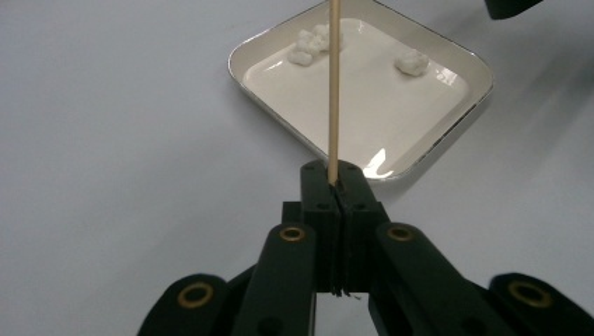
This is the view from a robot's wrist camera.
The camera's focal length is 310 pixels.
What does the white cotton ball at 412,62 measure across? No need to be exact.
2cm
